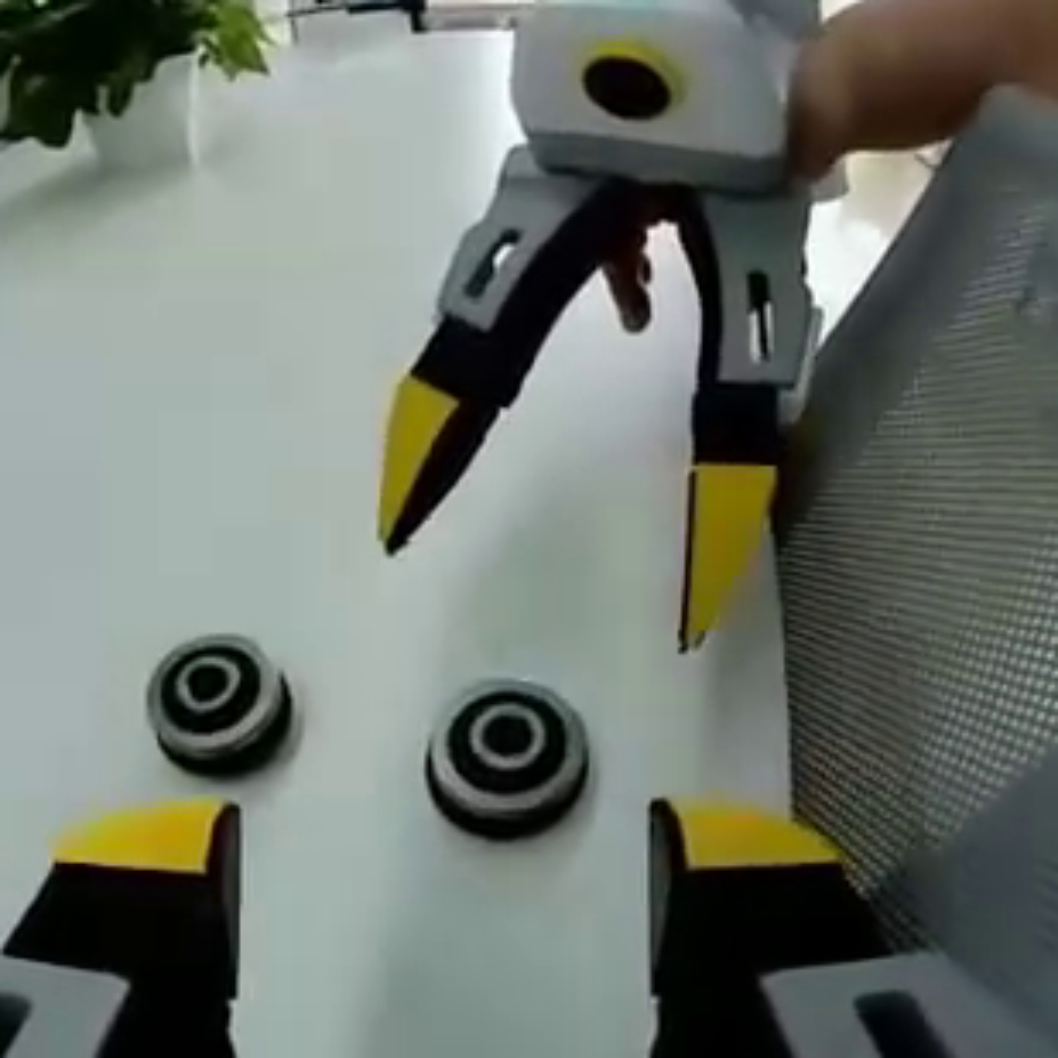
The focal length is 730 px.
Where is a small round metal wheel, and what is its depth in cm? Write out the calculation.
Position in the image: (505, 758)
Edge pixels: (426, 760), (587, 760)
Span in the image = 587 - 426 = 161 px
Real span: about 4.2 cm
Distance from the camera = focal length * real span / span in the image = 730 * 4.2 / 161 = 19.0 cm
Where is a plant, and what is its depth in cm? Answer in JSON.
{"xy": [87, 29], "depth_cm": 56.1}
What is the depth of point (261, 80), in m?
1.157
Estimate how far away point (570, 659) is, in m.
0.223
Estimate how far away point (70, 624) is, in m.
0.235
